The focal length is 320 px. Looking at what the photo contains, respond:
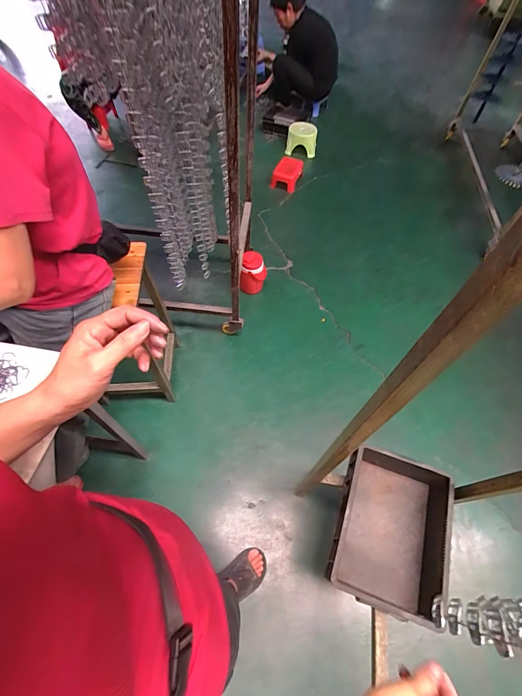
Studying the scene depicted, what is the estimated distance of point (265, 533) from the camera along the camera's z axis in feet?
3.745

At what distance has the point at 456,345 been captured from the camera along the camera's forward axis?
30.2cm

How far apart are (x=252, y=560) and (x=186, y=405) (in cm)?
62.5

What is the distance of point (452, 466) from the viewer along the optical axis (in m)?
1.315

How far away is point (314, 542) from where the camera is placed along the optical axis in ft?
3.804

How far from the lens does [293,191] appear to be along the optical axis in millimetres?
2329

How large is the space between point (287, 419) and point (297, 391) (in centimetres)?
13.4

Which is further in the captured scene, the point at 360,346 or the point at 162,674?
the point at 360,346

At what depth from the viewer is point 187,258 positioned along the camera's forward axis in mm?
1430

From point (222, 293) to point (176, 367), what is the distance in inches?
19.44

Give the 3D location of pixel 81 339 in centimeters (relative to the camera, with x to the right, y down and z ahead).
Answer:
(-15.9, -0.8, 28.5)

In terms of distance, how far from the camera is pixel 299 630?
3.379 feet

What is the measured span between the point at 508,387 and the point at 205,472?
141.2 centimetres

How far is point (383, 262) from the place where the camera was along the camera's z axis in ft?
6.499

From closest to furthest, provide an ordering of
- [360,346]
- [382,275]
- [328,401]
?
[328,401]
[360,346]
[382,275]

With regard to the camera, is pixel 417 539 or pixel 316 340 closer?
pixel 417 539

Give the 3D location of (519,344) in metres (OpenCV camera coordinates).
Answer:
(1.301, -0.019, 1.622)

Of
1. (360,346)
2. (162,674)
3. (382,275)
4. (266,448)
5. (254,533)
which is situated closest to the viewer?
(162,674)

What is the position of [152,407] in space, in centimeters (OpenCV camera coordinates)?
(-45.9, 25.2, 135.7)

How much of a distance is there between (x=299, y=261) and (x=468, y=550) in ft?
5.106

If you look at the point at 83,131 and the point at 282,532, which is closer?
the point at 282,532

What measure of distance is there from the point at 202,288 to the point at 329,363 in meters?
0.775

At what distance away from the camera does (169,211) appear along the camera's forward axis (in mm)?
1160
